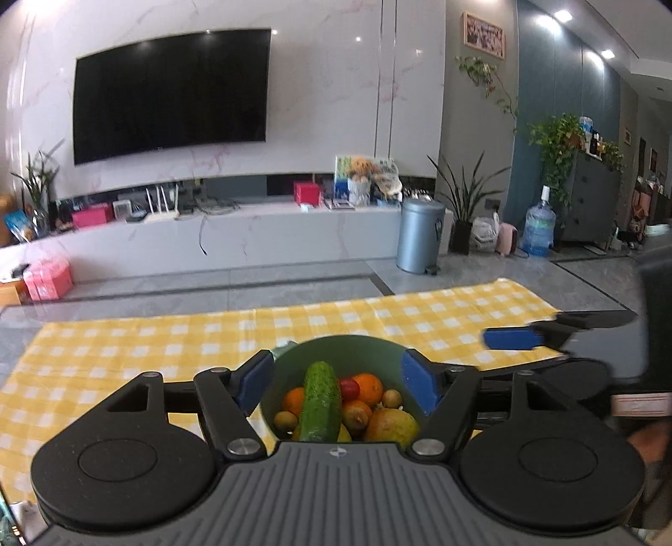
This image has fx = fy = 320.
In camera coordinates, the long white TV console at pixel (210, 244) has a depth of 62.7 in.
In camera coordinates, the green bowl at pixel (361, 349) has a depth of 15.1 in.
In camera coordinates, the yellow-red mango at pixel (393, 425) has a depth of 11.1 in.
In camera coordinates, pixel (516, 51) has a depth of 70.2 in.
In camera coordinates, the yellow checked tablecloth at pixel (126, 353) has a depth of 16.5 in.
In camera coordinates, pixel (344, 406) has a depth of 12.5 in.
